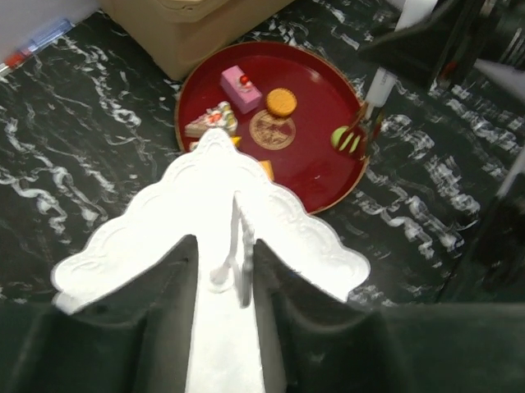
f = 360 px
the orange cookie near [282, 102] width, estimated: 1.9 inches
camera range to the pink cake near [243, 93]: 21.1 inches
